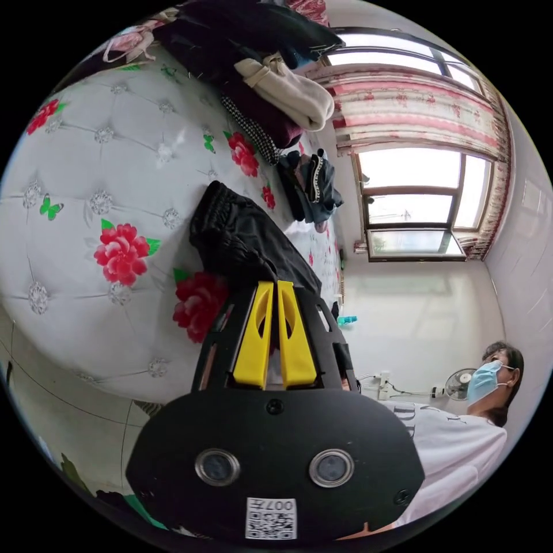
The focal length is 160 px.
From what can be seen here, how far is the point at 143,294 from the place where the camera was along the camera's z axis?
0.20 metres

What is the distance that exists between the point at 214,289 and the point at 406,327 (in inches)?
100.52

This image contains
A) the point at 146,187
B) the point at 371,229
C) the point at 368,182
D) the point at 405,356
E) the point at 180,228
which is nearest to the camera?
the point at 146,187

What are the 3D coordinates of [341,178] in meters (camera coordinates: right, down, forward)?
(0.815, -1.320, 1.781)

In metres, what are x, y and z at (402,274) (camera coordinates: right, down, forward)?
(2.076, -0.094, 2.249)

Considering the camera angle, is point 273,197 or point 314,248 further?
point 314,248

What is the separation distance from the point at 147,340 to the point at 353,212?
2.62 metres

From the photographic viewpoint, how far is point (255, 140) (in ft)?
1.48

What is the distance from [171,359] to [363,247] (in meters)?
2.86

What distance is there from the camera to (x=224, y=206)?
327mm

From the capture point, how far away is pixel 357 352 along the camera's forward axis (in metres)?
1.98

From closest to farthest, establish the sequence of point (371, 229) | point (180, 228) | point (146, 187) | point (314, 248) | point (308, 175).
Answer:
point (146, 187), point (180, 228), point (308, 175), point (314, 248), point (371, 229)

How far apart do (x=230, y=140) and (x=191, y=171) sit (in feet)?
0.70

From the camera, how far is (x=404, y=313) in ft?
6.35

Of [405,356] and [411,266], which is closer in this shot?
[405,356]

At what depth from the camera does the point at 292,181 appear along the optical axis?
0.64 meters

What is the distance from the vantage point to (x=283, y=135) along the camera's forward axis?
375 millimetres

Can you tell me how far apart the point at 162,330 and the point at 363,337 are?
2.44 meters

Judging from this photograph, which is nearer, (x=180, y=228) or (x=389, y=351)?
(x=180, y=228)

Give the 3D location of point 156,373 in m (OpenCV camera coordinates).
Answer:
(-0.206, 0.157, 0.198)

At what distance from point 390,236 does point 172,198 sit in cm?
314.8

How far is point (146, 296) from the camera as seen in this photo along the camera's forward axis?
0.670 ft

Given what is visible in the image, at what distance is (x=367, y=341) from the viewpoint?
6.560ft
